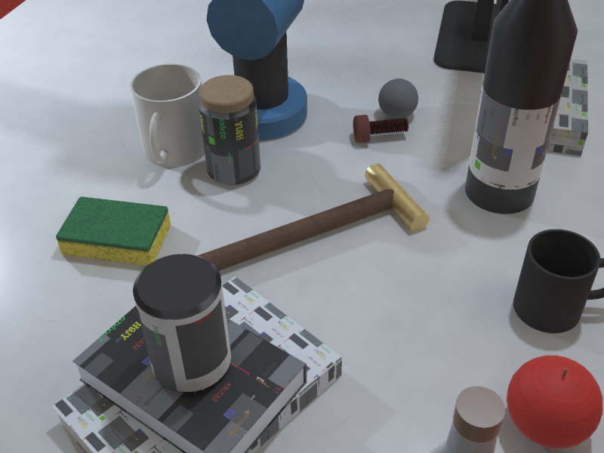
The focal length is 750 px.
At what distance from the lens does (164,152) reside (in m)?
0.99

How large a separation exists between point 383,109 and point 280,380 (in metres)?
0.51

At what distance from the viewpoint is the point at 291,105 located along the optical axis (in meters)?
1.06

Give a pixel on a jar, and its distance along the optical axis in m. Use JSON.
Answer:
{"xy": [229, 129], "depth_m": 0.918}

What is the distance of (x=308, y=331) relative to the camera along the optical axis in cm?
80.8

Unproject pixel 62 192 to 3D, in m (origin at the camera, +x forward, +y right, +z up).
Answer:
(0.980, -0.311, 0.044)

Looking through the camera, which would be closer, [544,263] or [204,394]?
[204,394]

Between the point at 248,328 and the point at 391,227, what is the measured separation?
0.24 metres

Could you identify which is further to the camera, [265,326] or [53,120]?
[53,120]

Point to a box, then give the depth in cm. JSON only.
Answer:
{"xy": [571, 112], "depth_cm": 102.5}

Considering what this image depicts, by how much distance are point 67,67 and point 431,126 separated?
0.58 metres

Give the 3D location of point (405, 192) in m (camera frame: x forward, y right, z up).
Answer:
(0.932, 0.128, 0.041)

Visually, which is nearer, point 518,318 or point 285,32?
point 518,318

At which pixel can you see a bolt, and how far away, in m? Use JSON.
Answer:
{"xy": [376, 127], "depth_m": 1.033}

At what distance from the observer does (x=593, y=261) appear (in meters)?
0.78

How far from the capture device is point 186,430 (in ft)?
2.14

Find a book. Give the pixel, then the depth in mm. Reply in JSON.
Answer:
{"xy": [200, 412], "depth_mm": 666}

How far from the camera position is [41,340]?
80.3 centimetres

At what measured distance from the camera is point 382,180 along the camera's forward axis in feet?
3.12

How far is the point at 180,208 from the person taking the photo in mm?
955
